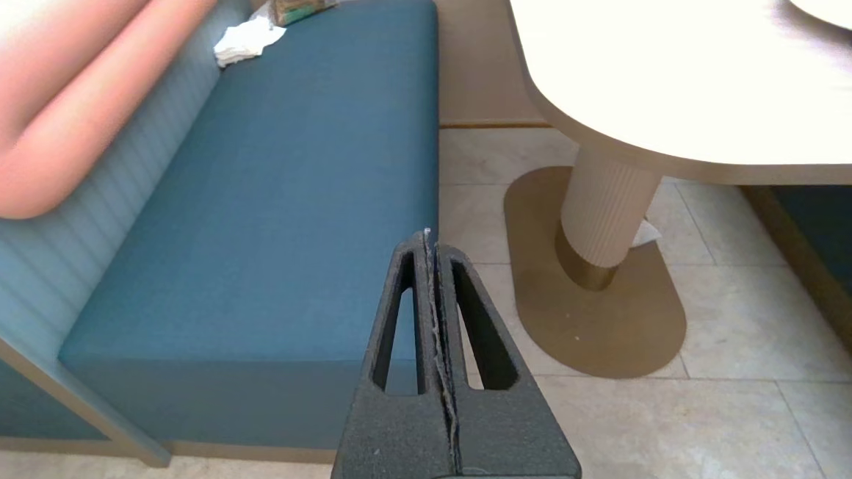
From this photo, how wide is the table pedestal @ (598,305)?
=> Approx. 0.387 m
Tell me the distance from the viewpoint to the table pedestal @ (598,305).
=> Approx. 1.121 m
